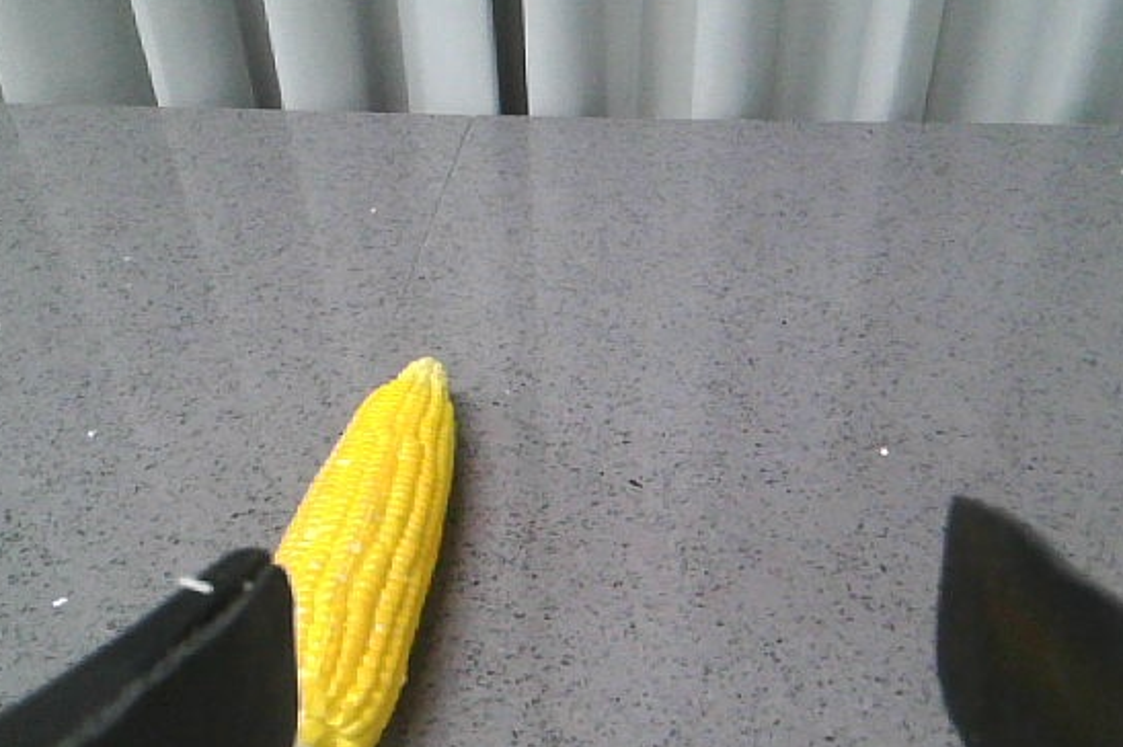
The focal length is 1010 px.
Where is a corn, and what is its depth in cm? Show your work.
Pixel: (360, 544)
Endpoints: (279, 548), (428, 585)
Span in pixels = sqrt((428 - 279)^2 + (585 - 548)^2) = 154 px
Physical span ≈ 4.9 cm
Distance = focal length * physical span / span in pixels = 1010 * 4.9 / 154 = 32.1 cm
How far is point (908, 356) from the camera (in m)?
0.48
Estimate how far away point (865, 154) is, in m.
0.65
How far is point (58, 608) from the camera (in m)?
0.36
